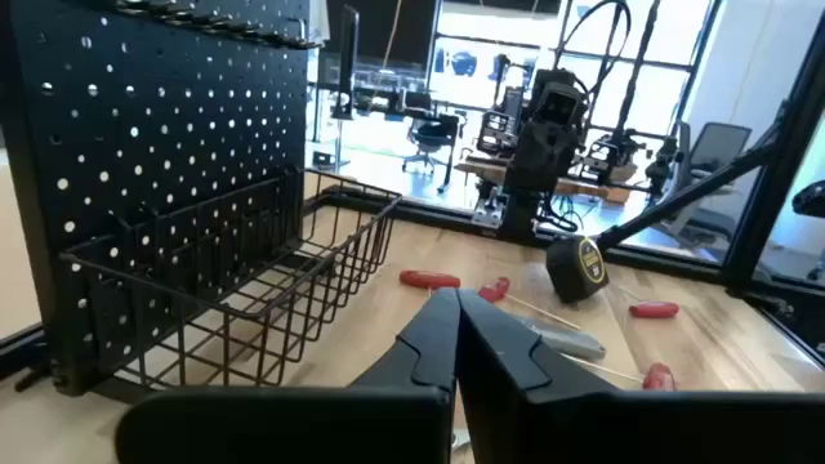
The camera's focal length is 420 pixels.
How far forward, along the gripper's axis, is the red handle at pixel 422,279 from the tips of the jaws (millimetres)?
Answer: 319
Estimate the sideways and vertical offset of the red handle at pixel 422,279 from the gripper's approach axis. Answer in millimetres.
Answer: left by 5 / down by 146
